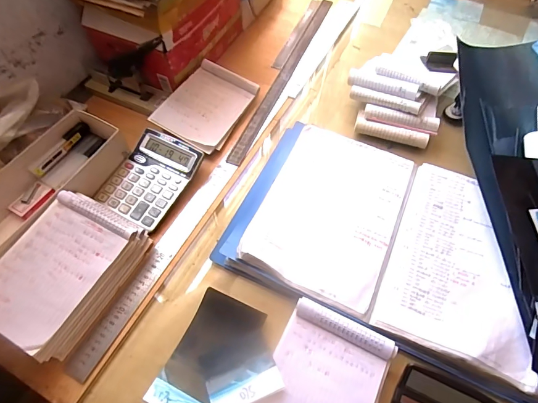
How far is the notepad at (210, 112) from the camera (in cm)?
70.5
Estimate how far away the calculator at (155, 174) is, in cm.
62.6
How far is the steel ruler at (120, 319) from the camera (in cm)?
52.7
